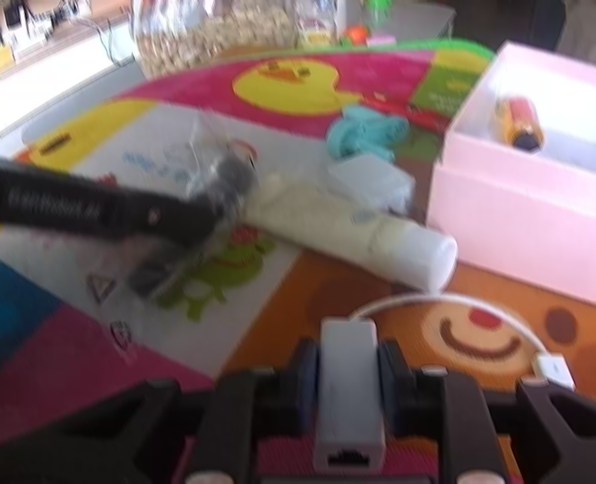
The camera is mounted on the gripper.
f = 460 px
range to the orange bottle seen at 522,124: 29.2cm
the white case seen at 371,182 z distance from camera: 24.6cm
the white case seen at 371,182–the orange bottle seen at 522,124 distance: 13.7cm
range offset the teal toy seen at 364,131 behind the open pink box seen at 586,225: 11.8cm
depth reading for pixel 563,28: 153.0cm
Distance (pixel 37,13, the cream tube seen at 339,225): 245.7cm
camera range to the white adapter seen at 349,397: 11.1cm
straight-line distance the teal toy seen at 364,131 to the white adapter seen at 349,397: 21.6cm
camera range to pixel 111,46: 208.5cm
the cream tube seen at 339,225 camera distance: 21.9cm
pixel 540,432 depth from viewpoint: 6.5cm
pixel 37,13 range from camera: 188.0cm
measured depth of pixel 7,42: 173.6cm
